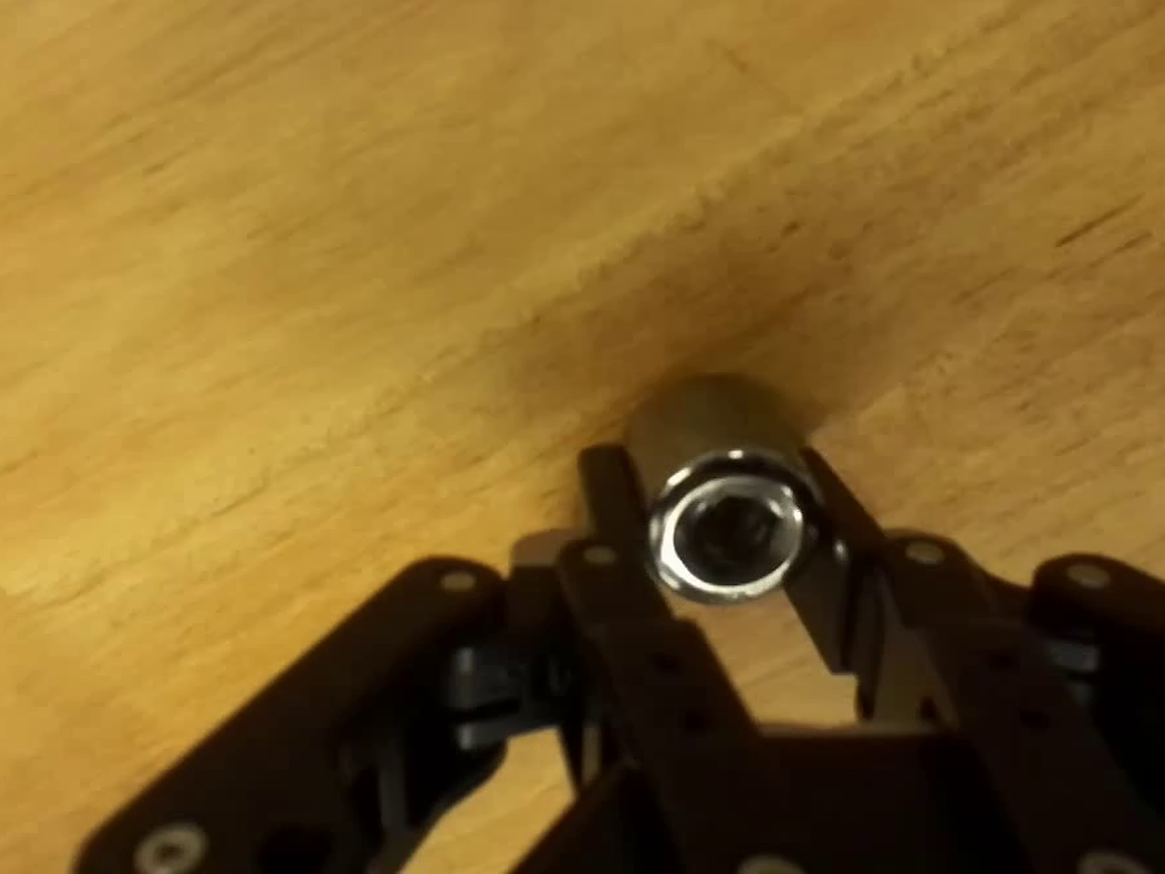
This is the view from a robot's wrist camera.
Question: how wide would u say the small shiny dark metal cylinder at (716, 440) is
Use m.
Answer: 0.024 metres wide.

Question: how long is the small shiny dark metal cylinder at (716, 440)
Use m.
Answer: 0.038 metres or so.

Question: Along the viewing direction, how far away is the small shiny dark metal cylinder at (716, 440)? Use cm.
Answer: Approximately 14.6 centimetres.

